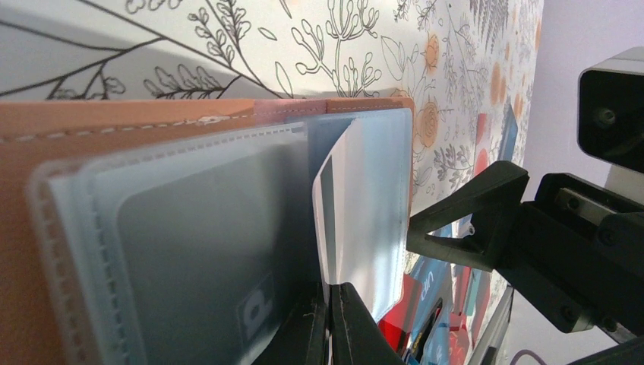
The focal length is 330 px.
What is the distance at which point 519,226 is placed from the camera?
19.0 cm

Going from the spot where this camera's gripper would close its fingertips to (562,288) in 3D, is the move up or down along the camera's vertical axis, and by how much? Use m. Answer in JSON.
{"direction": "down", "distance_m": 0.019}

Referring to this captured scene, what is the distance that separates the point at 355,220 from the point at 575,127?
25.08 inches

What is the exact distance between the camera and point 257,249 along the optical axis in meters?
0.072

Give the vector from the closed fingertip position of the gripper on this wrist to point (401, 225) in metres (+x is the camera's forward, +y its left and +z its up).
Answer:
(0.053, -0.033, 0.015)

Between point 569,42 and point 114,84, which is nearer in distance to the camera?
point 114,84

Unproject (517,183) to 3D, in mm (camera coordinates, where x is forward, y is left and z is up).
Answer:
(173, -103, -1)

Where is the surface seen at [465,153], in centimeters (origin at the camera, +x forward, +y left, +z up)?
(26.1, -11.4, 2.2)

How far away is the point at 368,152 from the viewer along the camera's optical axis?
113mm

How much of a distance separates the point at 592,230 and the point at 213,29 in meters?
0.190

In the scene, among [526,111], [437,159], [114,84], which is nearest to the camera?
[114,84]

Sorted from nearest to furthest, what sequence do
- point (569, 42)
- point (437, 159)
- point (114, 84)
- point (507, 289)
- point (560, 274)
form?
point (114, 84) < point (560, 274) < point (437, 159) < point (569, 42) < point (507, 289)

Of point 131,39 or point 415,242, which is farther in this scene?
point 415,242

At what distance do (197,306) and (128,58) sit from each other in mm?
49

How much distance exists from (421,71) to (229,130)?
138mm

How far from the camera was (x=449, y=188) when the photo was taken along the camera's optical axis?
23.8cm

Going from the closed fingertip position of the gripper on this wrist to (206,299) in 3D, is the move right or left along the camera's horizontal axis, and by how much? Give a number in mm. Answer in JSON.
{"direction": "left", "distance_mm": 24}

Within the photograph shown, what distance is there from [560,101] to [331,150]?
2.156 ft

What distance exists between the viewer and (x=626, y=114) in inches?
5.12

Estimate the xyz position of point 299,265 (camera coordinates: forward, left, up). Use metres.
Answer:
(0.087, 0.006, -0.022)

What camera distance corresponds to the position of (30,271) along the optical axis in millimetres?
41

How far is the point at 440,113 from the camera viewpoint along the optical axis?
0.205 metres

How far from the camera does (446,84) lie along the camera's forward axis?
0.672 feet

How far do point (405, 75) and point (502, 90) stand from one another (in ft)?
0.799

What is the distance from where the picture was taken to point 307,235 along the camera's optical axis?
0.089 metres

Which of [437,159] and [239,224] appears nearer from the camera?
[239,224]

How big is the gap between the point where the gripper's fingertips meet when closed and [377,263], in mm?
46
